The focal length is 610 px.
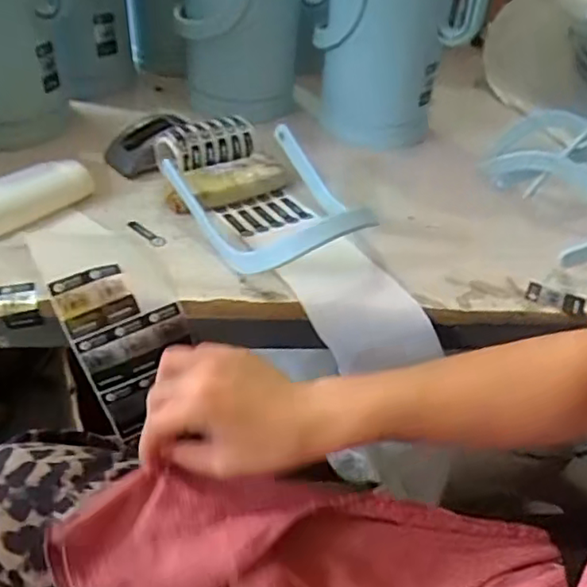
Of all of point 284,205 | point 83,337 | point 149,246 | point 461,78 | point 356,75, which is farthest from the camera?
point 461,78

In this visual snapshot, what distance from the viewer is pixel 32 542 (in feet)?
1.341

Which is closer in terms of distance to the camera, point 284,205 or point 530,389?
point 530,389

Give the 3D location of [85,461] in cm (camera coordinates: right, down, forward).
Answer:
(-15.5, 12.5, 44.7)

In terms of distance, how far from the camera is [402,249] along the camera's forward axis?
0.643m

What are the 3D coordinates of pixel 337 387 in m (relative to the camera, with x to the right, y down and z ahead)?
(0.030, 0.065, 0.419)

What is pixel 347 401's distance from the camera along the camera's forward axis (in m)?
0.416

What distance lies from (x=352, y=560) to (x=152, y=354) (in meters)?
0.246

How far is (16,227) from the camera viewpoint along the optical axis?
593 millimetres

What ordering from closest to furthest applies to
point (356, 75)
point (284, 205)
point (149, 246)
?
point (149, 246) → point (284, 205) → point (356, 75)

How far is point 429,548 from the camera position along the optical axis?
453 millimetres

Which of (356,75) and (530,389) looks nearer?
(530,389)

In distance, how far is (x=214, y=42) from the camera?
0.792m

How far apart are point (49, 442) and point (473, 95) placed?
0.907 m

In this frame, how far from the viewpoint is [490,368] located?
0.439 meters

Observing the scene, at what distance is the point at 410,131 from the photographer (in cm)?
82.7

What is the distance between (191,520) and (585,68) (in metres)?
0.893

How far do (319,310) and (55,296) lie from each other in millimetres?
235

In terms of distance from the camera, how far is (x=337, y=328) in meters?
0.574

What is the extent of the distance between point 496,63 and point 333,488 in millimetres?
846

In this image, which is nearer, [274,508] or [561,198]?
[274,508]

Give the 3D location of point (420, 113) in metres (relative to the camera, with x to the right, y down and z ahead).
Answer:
(0.171, -0.241, 0.820)

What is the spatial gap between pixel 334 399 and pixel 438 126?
76.7 centimetres
